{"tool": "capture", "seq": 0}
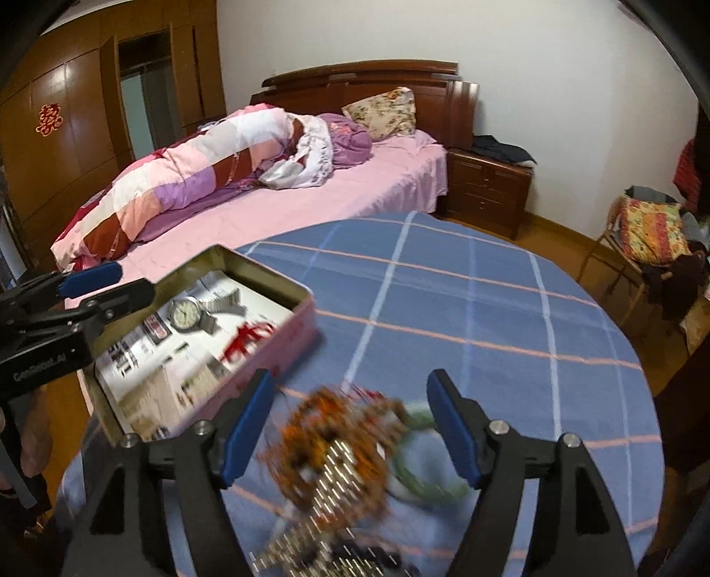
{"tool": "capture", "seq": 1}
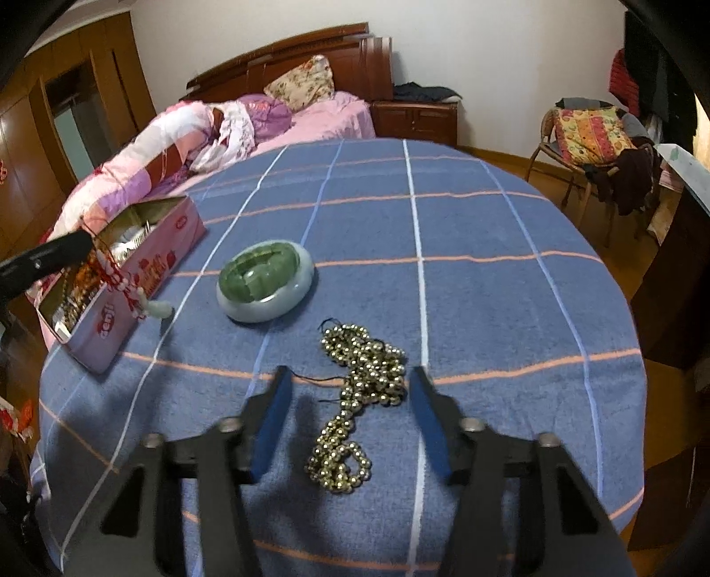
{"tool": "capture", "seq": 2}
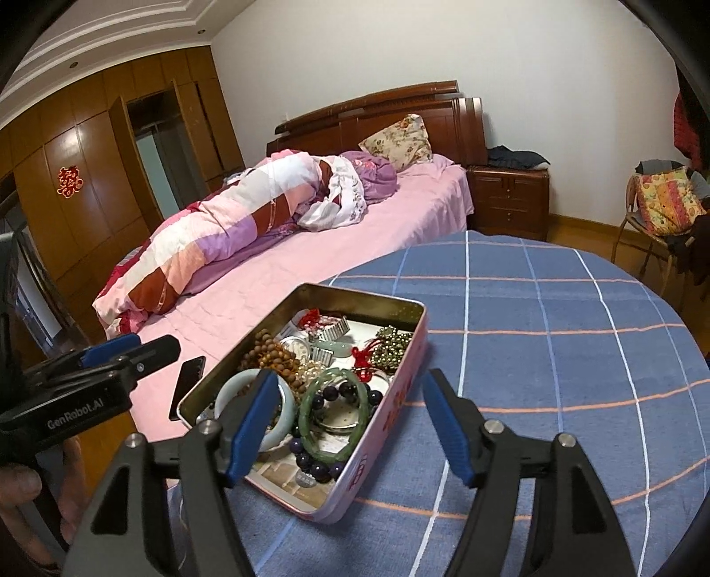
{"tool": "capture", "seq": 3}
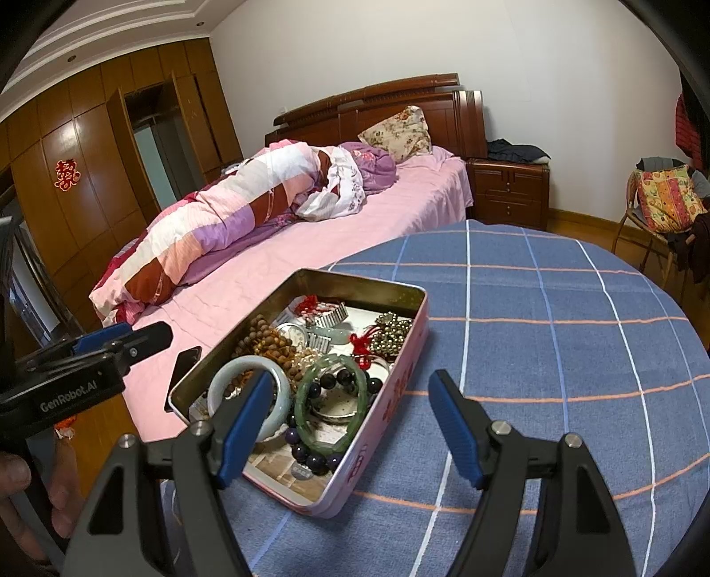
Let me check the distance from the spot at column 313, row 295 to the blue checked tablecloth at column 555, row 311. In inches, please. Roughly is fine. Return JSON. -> {"answer_in": 11}
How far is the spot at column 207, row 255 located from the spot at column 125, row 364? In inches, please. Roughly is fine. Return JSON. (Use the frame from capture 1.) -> {"answer_in": 5}
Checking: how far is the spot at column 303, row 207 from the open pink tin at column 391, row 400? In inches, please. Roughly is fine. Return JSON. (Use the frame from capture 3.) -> {"answer_in": 38}
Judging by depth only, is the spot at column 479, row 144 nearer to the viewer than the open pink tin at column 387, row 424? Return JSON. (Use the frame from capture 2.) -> {"answer": false}
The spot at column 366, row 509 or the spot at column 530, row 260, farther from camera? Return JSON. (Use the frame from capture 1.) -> {"answer": "spot at column 530, row 260"}
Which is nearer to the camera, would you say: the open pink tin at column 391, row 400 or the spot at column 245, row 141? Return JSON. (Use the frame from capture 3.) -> {"answer": "open pink tin at column 391, row 400"}
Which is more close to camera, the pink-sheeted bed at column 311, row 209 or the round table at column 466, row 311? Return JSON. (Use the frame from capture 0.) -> {"answer": "round table"}
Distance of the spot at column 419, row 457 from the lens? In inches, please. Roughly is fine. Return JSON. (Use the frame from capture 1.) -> {"answer_in": 4}
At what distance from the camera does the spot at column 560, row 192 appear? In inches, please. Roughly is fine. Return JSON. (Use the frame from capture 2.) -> {"answer_in": 54}
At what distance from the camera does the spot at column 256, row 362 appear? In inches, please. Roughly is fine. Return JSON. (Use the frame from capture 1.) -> {"answer_in": 6}
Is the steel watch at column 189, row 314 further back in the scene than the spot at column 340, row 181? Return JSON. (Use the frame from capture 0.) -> {"answer": false}
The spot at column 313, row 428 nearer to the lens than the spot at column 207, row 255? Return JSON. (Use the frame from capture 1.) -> {"answer": true}
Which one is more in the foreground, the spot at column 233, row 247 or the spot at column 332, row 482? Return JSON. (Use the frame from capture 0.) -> {"answer": "spot at column 332, row 482"}
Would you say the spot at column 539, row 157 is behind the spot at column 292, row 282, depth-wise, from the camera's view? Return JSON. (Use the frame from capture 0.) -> {"answer": true}
